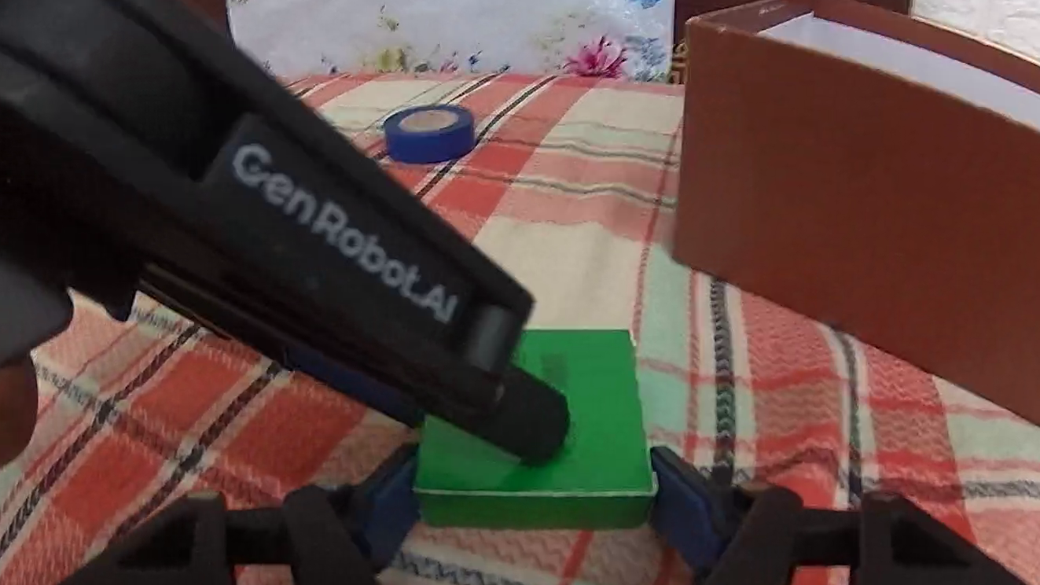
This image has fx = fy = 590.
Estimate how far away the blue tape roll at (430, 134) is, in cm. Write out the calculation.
True size ≈ 5.3 cm
Edge pixels: (383, 137), (475, 131)
Size in pixels = √((475 - 383)² + (137 - 131)²) = 92 px
Depth = focal length · true size / size in pixels = 590 · 5.3 / 92 = 34.0 cm
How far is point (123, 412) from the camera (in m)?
0.16
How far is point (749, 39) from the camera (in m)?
0.17
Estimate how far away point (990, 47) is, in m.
0.23
